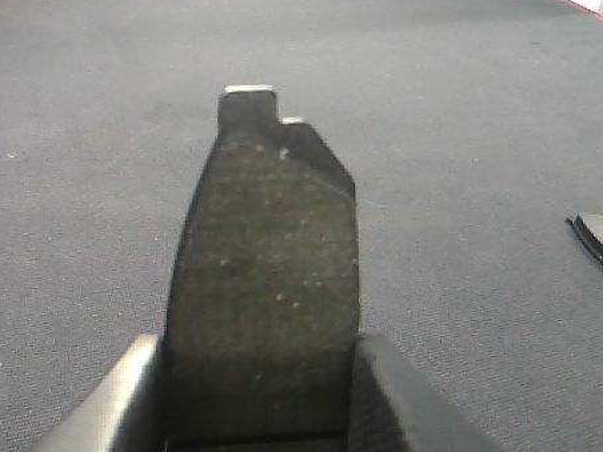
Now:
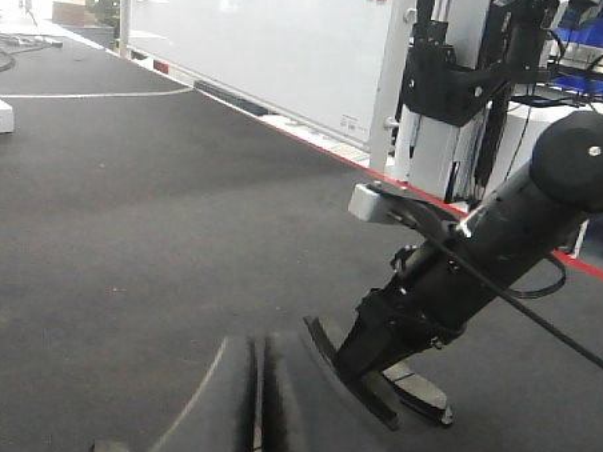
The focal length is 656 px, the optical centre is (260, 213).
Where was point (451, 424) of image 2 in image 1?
out of view
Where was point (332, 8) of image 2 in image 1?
out of view
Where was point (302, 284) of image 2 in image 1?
[507, 136]
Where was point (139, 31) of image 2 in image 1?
out of view
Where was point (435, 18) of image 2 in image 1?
out of view
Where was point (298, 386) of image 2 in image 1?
on the gripper
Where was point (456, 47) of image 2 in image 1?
out of view
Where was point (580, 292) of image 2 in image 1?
out of view
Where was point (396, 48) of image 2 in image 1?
out of view
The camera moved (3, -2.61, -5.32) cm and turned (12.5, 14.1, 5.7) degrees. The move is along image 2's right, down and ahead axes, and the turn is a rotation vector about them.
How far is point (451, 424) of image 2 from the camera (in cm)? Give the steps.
In image 1: out of view, so can't triangulate
Depth by eye ≈ 57.3 cm
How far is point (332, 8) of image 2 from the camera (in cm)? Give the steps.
In image 1: out of view, so can't triangulate
Depth by eye ≈ 133.2 cm
